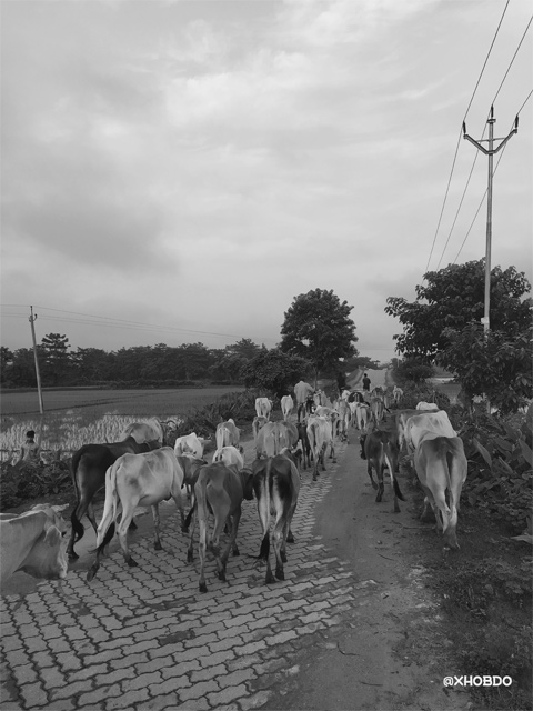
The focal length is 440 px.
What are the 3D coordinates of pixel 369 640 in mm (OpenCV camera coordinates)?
(895, 2483, 3873)

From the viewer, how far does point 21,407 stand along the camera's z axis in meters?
28.6

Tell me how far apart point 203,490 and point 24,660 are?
2177 mm

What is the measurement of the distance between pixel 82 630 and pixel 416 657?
2993mm

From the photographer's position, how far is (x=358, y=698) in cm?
322

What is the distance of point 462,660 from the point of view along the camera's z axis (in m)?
3.51

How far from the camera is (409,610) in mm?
4340

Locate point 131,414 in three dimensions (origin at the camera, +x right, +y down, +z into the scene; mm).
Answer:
(-7355, 3239, 24219)

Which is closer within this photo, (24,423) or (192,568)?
(192,568)

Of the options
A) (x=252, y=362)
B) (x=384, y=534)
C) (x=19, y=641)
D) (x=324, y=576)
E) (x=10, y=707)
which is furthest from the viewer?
(x=252, y=362)

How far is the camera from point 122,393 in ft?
136

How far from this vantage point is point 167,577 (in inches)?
206

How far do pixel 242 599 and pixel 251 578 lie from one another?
50 centimetres

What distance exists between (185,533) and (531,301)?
14279mm

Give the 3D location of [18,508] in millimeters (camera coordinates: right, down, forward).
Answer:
(-4731, 2911, 8469)

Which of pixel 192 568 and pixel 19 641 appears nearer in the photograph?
pixel 19 641

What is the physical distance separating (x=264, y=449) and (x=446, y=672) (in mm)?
5755

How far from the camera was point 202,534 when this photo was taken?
16.5 feet

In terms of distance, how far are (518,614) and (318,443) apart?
6116mm

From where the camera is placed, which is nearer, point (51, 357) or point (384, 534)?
point (384, 534)

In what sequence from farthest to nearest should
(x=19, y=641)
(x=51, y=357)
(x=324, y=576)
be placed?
(x=51, y=357) → (x=324, y=576) → (x=19, y=641)

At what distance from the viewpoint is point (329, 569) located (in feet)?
17.4

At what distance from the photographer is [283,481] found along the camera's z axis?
521cm
